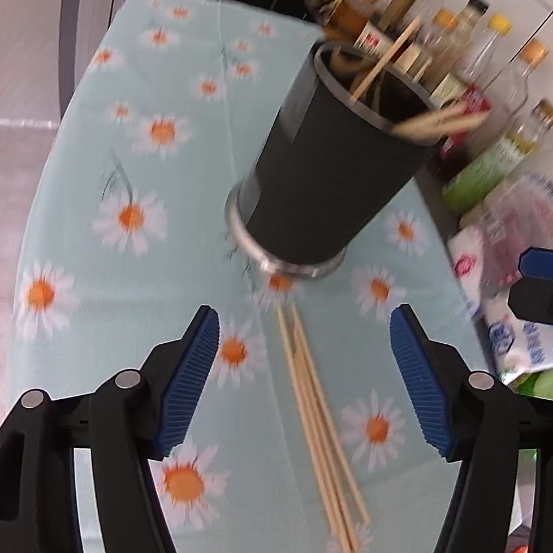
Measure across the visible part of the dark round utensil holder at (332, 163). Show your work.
Real span ≈ 18.9 cm
Edge pixels: (276, 271), (391, 67)
Span in the image = √((391 - 276)² + (271 - 67)²) = 234 px
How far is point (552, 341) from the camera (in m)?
0.291
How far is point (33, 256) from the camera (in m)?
0.202
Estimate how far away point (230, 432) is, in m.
0.202
